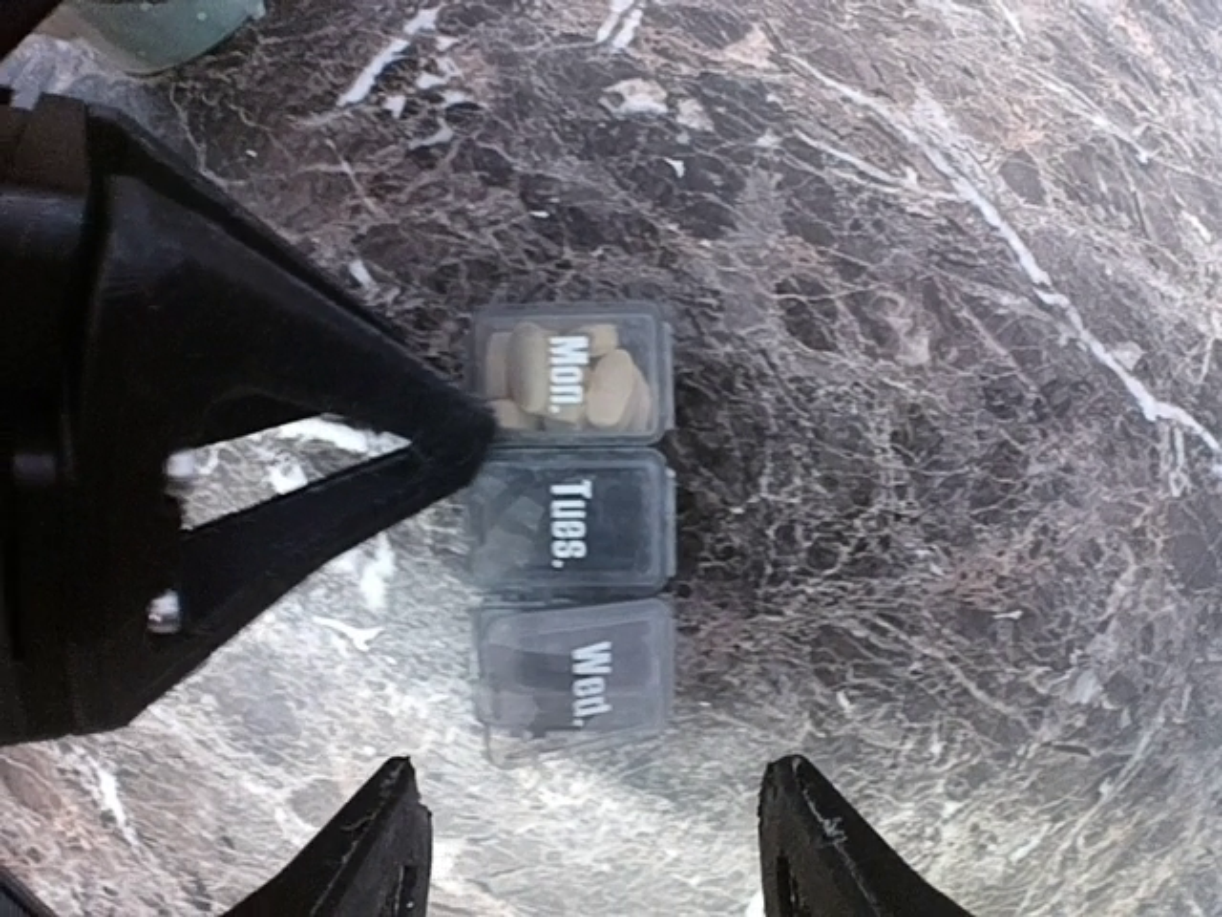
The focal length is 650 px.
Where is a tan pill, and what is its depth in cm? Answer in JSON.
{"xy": [527, 342], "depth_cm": 12.6}
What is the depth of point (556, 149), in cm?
14.9
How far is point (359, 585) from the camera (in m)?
0.15
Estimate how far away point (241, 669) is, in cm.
14.7
